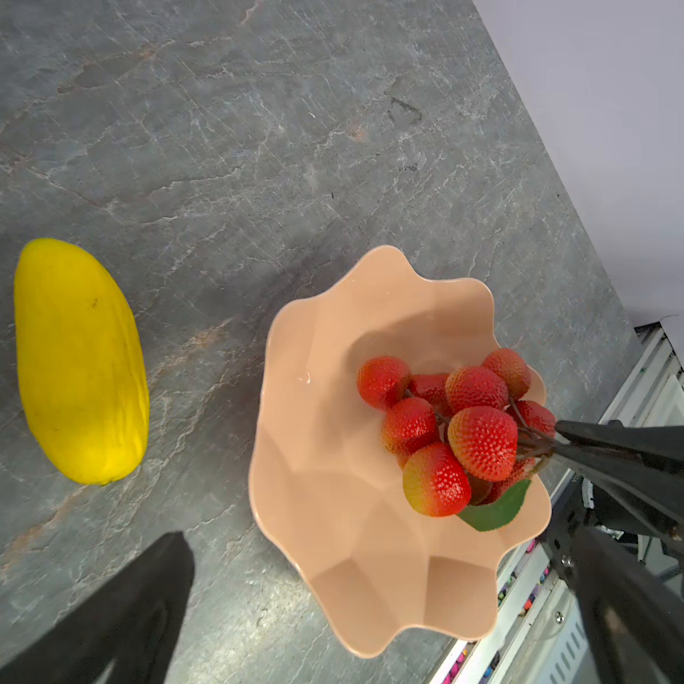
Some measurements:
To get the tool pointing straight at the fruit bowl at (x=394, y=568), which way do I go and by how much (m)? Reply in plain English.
0.018 m right and 0.170 m down, roughly.
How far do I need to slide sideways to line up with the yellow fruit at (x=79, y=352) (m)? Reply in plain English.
Approximately 0.145 m left.
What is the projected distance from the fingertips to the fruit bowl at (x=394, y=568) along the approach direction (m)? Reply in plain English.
Around 0.112 m to go.
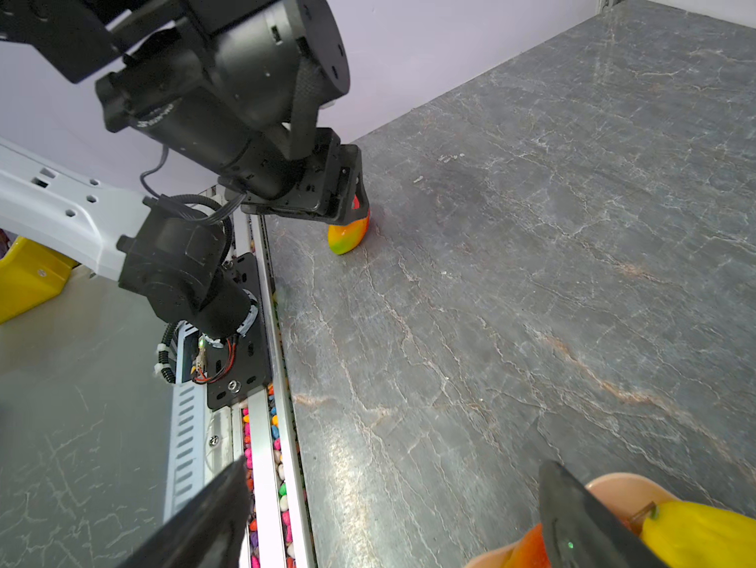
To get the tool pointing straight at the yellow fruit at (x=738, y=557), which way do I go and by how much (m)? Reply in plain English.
0.142 m right and 0.065 m down, roughly.
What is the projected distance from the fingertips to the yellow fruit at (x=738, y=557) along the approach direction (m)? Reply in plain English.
Around 0.013 m to go.
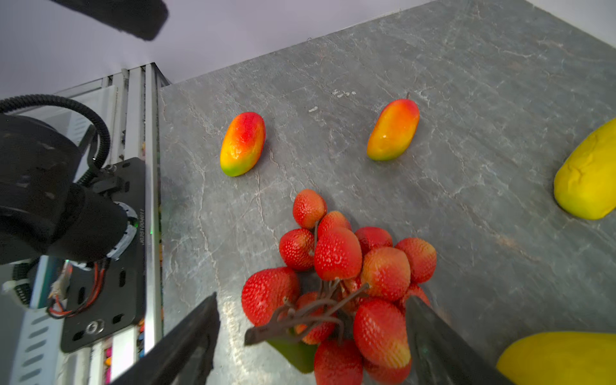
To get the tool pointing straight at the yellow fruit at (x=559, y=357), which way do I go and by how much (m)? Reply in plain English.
0.167 m right and 0.073 m down, roughly.
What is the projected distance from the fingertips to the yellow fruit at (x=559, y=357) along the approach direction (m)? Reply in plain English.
Around 0.016 m to go.
